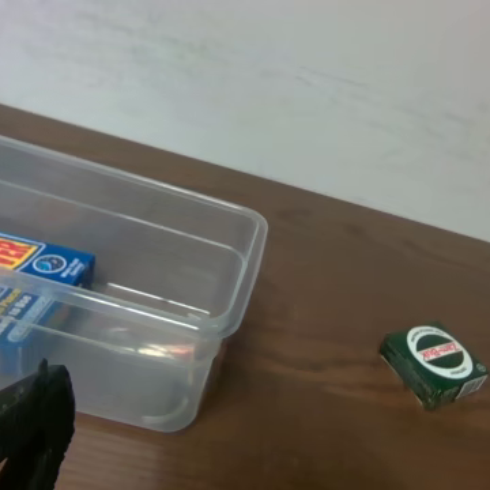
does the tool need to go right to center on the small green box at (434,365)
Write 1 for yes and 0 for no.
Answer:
1
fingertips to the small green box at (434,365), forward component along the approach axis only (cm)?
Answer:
~20 cm
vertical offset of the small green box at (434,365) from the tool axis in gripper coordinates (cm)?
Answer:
16 cm down
